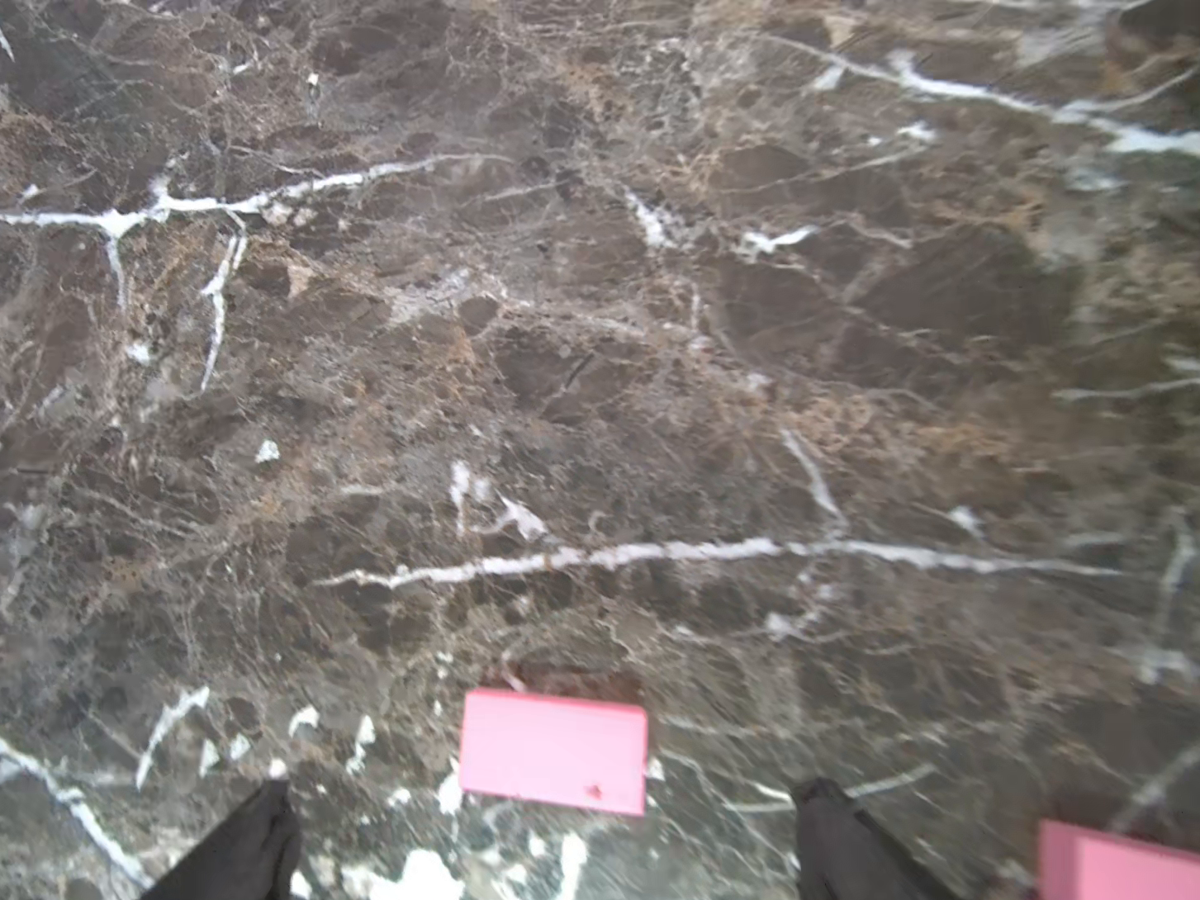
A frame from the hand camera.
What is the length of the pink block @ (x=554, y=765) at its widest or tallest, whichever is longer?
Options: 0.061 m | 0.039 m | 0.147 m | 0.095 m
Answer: 0.061 m
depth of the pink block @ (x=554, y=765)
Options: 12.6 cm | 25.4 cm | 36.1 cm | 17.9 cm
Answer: 17.9 cm
